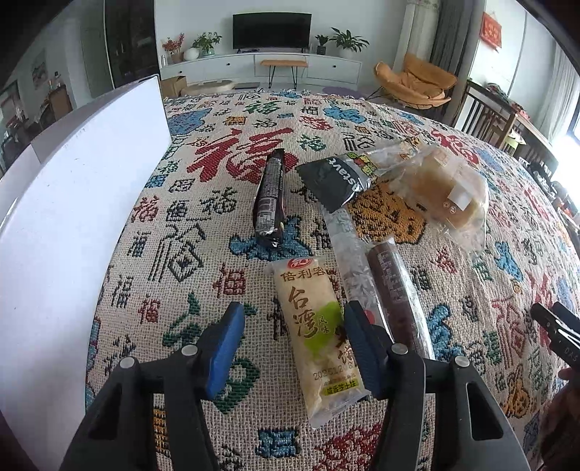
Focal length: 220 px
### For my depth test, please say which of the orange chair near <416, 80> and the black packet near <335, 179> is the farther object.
the orange chair

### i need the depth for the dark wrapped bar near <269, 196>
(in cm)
15.7cm

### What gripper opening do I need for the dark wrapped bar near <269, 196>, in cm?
2.0cm

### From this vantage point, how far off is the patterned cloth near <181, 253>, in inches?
5.9in

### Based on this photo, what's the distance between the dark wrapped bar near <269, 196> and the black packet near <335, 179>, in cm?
5.1cm

